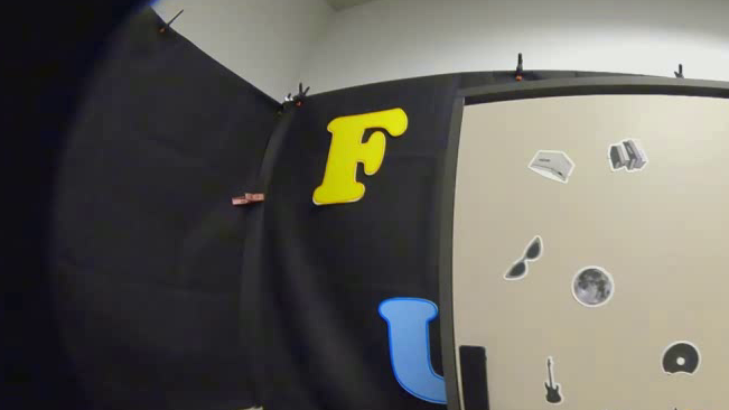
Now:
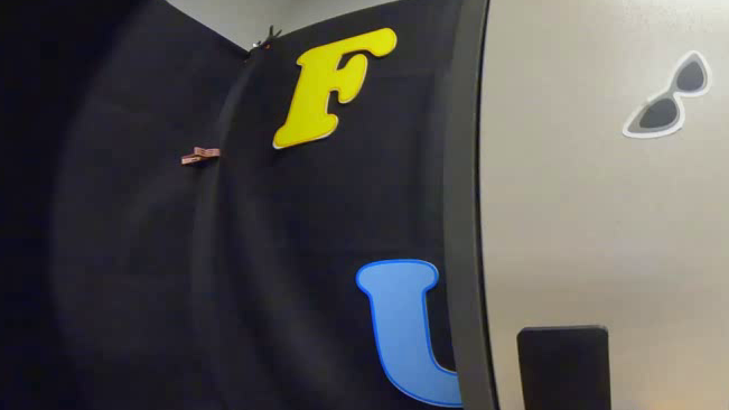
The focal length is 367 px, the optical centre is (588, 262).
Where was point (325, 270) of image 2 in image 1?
[355, 300]
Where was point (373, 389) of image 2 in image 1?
[386, 389]
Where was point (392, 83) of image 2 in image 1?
[405, 162]
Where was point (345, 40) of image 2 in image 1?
[366, 115]
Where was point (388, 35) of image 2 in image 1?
[400, 116]
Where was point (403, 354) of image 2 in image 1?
[410, 365]
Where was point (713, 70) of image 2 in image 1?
[544, 246]
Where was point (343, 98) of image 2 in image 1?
[368, 170]
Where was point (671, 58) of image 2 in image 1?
[525, 241]
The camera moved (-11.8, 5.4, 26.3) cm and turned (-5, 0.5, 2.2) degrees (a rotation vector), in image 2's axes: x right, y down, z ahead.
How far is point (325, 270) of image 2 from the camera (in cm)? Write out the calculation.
In image 1: (355, 300)
Lens distortion: too large to triangulate
Estimated depth ≈ 60.3 cm
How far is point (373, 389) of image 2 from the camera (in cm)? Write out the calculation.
In image 1: (386, 389)
Lens distortion: too large to triangulate
Estimated depth ≈ 60.7 cm
